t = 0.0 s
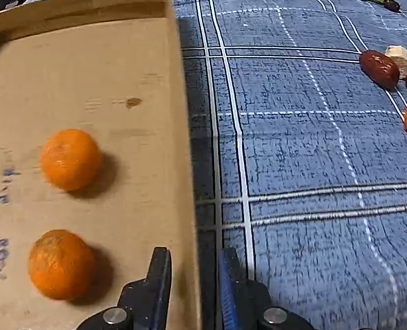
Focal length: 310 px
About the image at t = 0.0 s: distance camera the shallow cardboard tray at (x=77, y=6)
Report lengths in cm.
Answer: 26.4
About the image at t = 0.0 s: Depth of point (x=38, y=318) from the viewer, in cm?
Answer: 11.6
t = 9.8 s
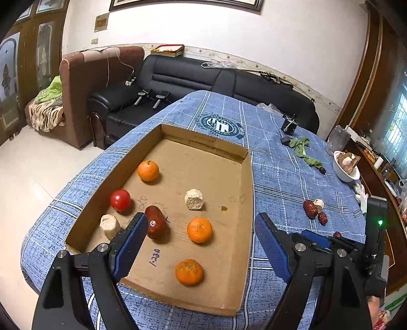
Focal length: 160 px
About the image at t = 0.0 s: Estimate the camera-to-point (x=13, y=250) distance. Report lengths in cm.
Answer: 13.7
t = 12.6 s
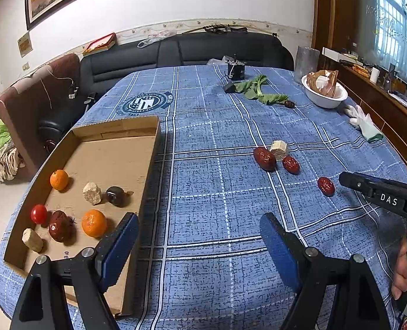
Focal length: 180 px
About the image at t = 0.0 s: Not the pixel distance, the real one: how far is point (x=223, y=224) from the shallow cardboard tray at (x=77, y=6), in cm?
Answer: 26.2
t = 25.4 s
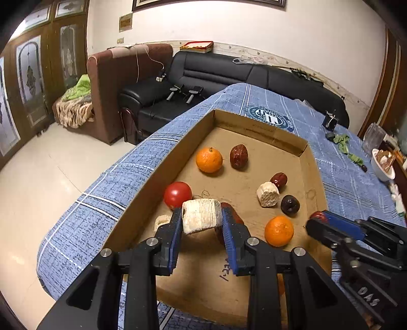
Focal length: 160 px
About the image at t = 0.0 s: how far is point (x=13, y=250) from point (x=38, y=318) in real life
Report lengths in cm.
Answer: 4.2
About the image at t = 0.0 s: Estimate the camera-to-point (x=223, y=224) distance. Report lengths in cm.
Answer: 15.6
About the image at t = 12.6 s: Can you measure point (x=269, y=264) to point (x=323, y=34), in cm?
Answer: 159.7
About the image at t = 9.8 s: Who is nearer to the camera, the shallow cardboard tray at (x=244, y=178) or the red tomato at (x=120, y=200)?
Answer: red tomato
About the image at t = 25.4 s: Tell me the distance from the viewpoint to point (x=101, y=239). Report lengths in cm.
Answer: 12.3
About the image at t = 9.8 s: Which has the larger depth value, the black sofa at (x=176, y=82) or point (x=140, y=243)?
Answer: black sofa at (x=176, y=82)
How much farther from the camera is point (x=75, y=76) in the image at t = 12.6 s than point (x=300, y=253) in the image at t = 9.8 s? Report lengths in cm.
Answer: 119.1
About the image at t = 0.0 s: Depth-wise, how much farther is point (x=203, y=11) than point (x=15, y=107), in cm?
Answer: 10.0
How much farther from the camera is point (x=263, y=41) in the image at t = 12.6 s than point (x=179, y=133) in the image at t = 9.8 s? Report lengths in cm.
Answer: 77.1
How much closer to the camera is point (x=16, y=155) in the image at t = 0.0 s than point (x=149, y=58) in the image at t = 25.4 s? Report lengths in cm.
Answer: 100.3
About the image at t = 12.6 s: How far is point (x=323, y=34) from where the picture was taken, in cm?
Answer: 89.2
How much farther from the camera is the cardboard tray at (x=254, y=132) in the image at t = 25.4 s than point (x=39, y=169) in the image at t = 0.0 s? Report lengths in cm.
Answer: 12.2
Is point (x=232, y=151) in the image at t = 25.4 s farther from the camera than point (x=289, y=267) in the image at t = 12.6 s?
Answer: Yes.
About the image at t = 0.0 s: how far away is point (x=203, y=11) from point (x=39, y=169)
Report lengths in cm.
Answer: 24.1
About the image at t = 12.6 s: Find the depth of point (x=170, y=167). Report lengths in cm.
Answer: 27.1
